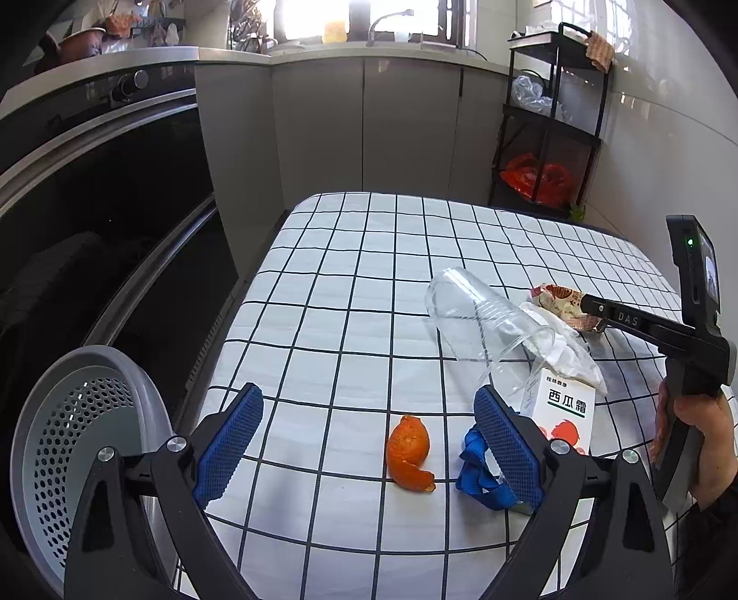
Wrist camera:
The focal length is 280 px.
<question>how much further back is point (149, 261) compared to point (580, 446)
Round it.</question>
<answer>Approx. 30 cm</answer>
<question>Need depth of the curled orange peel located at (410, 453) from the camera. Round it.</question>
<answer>Approx. 14 cm</answer>
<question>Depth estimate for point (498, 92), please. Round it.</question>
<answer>Approx. 75 cm</answer>
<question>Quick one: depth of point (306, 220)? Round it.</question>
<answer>Approx. 37 cm</answer>
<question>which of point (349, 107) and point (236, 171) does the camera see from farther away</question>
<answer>Point (349, 107)</answer>
